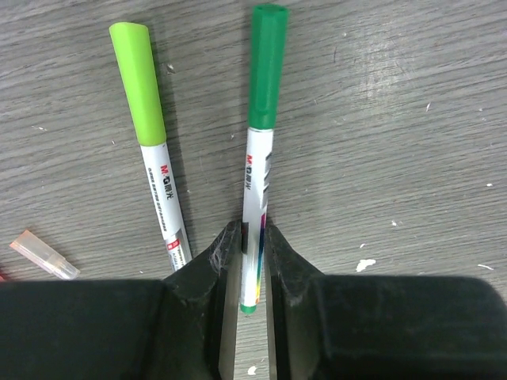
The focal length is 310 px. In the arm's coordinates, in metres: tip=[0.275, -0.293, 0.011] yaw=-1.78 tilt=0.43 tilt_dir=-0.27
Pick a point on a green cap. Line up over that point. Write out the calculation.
Green cap: pixel (270, 17)
Going straight down, the gripper lands at: (249, 226)
Offset right in the image ≈ 0.006 m
Offset up in the image ≈ 0.087 m
Image right, in the arm's axes = (cos(yaw), sin(yaw)) = (cos(-1.78), sin(-1.78)) = (-0.208, -0.978)
Image up, in the arm's axes = (-sin(yaw), cos(yaw)) = (0.978, -0.208)
Move = offset right × image right + offset up × image up = 0.006 × (-0.208, -0.978) + 0.087 × (0.978, -0.208) = (0.084, -0.024) m
Target = tip + move = (0.275, -0.293) + (0.084, -0.024) = (0.359, -0.317) m
Length of the move = √(0.084² + (-0.024)²) = 0.087 m
Lined up before moving (within 0.02 m)? 0.087 ≥ 0.02, so no
